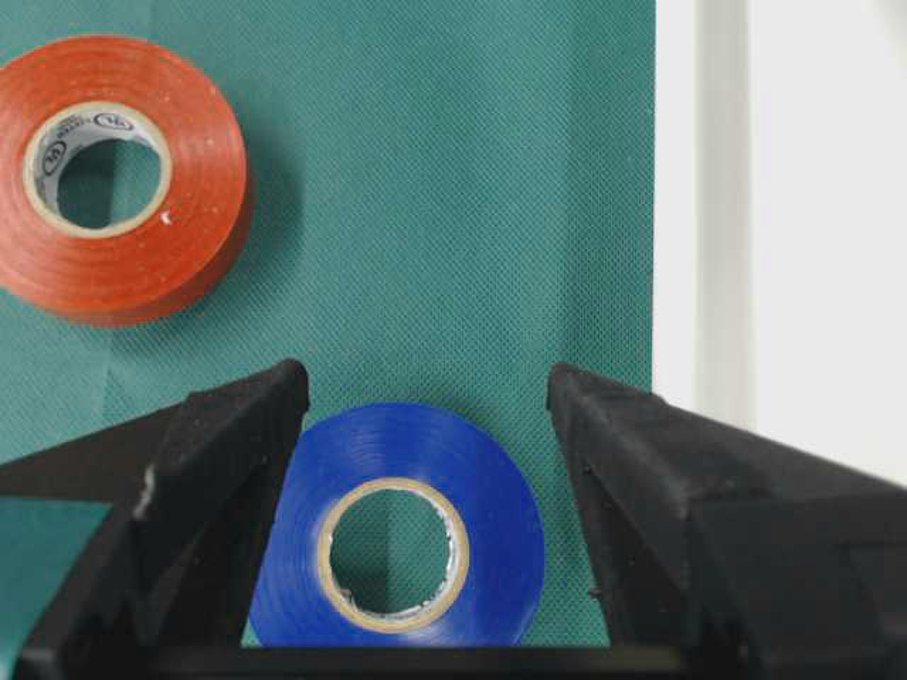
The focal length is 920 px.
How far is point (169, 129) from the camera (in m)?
0.236
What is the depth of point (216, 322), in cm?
24.7
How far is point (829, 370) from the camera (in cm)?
25.9
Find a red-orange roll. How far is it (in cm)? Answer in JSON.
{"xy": [77, 92], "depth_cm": 23.5}
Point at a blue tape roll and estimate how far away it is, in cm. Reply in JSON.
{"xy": [427, 445], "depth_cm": 22.8}
